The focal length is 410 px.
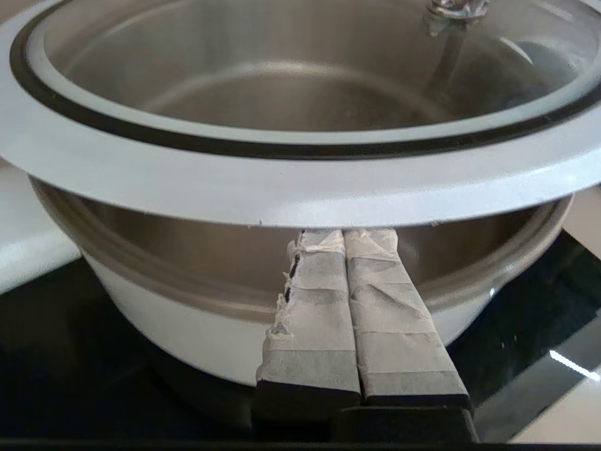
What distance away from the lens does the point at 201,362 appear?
224 millimetres

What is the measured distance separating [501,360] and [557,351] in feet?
0.143

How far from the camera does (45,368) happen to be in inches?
9.69

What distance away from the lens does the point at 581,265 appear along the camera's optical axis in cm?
32.6

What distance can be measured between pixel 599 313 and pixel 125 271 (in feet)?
1.081

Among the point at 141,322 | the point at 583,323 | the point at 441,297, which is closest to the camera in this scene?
the point at 441,297

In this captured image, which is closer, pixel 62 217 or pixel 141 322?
pixel 62 217

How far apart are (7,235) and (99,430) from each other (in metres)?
0.118

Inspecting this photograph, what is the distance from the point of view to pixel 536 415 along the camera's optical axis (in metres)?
0.251

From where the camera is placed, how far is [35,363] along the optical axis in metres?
0.247

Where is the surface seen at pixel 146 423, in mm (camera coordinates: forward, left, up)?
(231, 88, -114)

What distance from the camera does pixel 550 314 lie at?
298mm

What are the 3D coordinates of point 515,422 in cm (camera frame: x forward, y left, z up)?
(24.8, -13.4, -12.3)

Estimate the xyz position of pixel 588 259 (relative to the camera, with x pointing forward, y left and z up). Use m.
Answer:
(0.331, -0.239, -0.028)

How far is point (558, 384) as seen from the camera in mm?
264

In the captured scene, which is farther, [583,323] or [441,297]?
[583,323]

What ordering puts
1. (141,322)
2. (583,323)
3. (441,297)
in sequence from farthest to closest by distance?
(583,323) > (141,322) > (441,297)

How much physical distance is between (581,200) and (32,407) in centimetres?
45.9

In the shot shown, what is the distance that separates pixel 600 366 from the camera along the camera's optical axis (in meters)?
0.274

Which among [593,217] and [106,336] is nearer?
[106,336]

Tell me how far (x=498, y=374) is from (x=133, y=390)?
233 millimetres

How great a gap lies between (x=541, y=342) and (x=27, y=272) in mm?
321

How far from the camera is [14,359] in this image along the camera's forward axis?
9.76 inches
